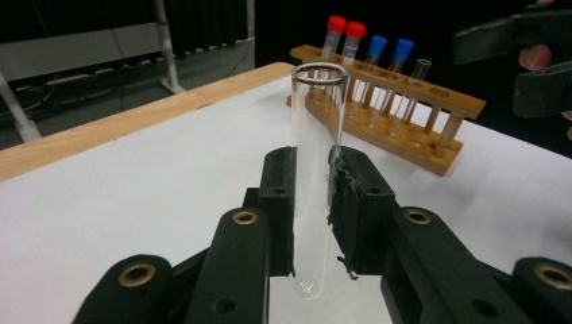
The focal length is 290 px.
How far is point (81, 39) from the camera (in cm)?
137.3
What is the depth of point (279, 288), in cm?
22.3
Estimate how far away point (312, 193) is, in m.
0.085
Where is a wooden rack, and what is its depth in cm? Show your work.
Position in the image: (428, 147)
Edge pixels: (393, 153), (415, 82)
Size in the image = √((415 - 393)² + (153 - 82)²) = 74 px
Real size ≈ 8.7 cm
Depth = focal length · real size / size in the image = 290 · 8.7 / 74 = 34.1 cm
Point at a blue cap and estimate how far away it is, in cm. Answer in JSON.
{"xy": [404, 46], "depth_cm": 32.3}
